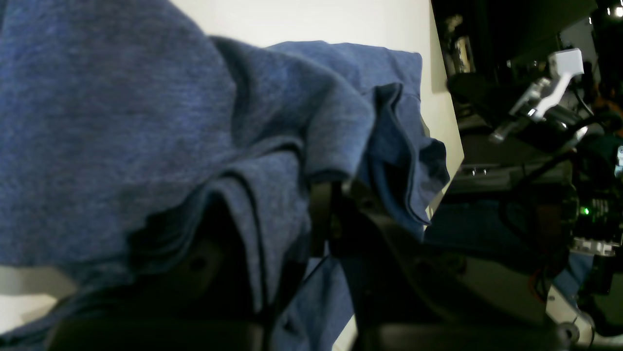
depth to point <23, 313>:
96 millimetres
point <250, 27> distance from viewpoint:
190 millimetres
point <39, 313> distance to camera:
97 millimetres
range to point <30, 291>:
95 millimetres
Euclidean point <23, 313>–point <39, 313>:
5 millimetres
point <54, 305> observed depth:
98 millimetres
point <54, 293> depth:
99 millimetres
